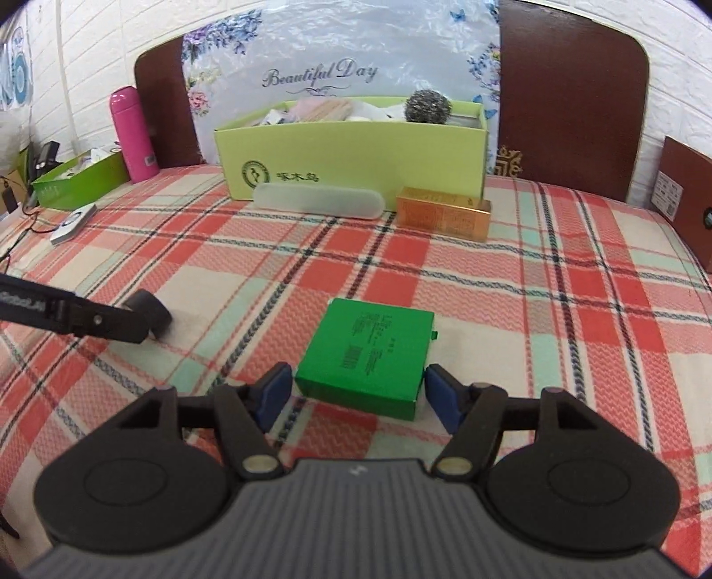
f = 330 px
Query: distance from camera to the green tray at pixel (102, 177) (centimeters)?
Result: about 47.5 centimeters
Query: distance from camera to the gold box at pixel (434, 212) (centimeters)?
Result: about 27.0 centimeters
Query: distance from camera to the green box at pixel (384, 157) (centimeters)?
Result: about 27.6 centimeters
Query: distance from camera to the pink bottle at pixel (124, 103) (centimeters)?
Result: about 42.1 centimeters
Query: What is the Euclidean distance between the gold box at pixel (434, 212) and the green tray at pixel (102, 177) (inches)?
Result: about 24.1 inches
